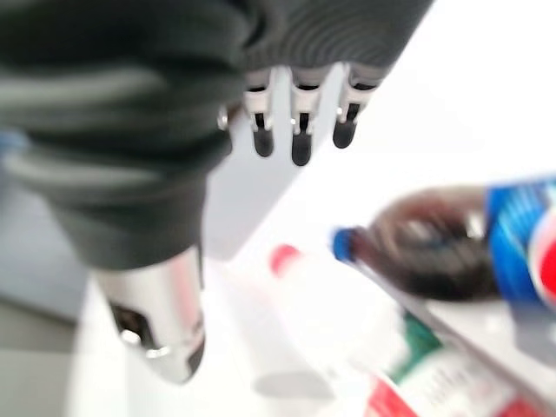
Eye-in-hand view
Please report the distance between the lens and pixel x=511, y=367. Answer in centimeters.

14.3 centimeters

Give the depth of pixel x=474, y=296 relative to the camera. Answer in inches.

4.8 inches

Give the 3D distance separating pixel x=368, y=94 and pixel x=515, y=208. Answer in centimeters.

7.1 centimeters

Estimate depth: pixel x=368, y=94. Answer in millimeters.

118 millimeters

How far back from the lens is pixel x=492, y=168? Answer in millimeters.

186 millimeters

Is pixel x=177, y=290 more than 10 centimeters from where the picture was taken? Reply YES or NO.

NO

